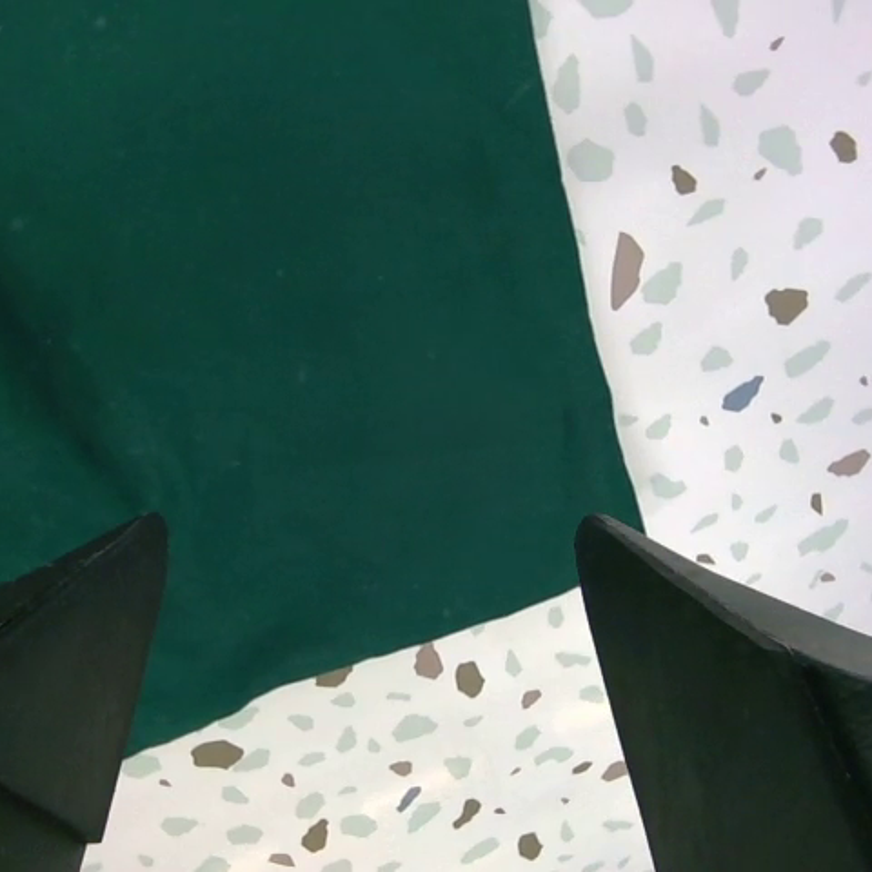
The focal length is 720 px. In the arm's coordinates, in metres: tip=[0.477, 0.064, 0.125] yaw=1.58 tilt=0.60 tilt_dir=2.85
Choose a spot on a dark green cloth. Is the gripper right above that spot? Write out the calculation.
Dark green cloth: at (224, 267)
Spot straight below the gripper: (314, 406)
Error right in the picture ≈ -0.028 m
Error up in the picture ≈ 0.048 m
Picture right, in the arm's axes = (cos(yaw), sin(yaw)) = (cos(1.58), sin(1.58)) = (-0.009, 1.000)
Picture up, in the arm's axes = (-sin(yaw), cos(yaw)) = (-1.000, -0.009)
Move = error right · picture right + error up · picture up = -0.028 · (-0.009, 1.000) + 0.048 · (-1.000, -0.009) = (-0.048, -0.028) m
Target = tip + move = (0.477, 0.064) + (-0.048, -0.028) = (0.429, 0.036) m
Distance to move = √((-0.048)² + (-0.028)²) = 0.056 m
Lined up (within 0.02 m)? 0.056 ≥ 0.02, so no
